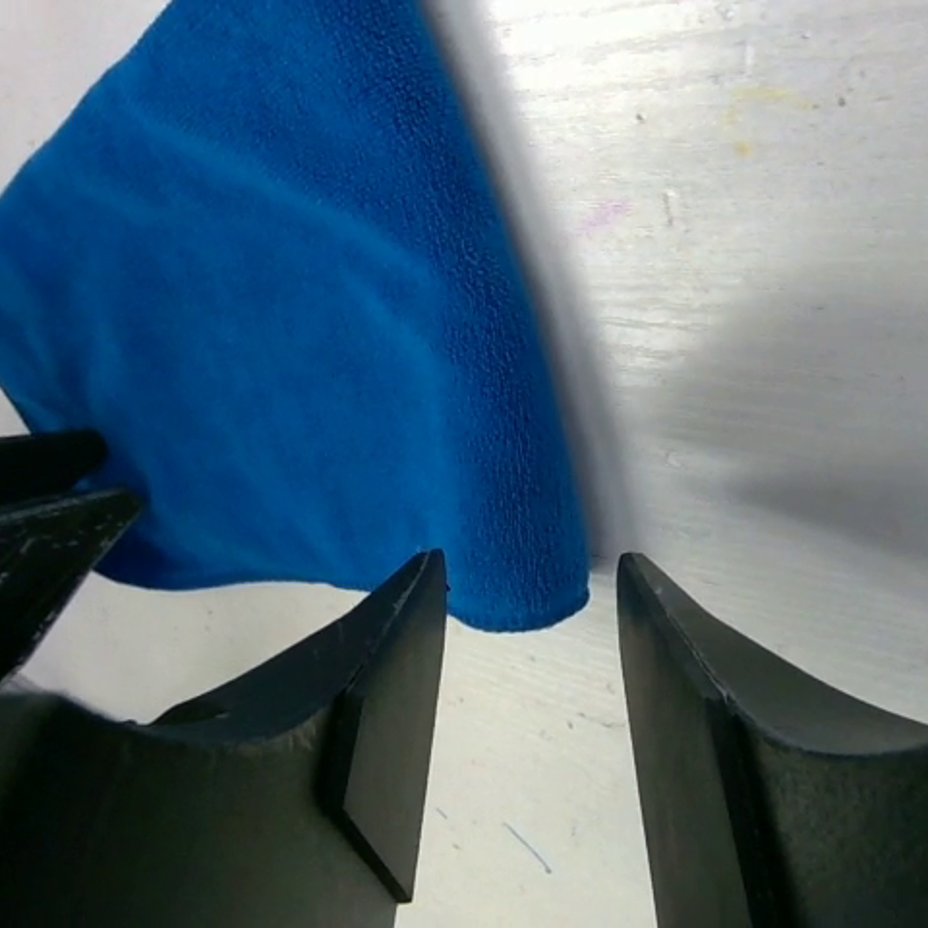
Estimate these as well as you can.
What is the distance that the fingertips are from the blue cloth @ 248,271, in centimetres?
roughly 12.3 centimeters
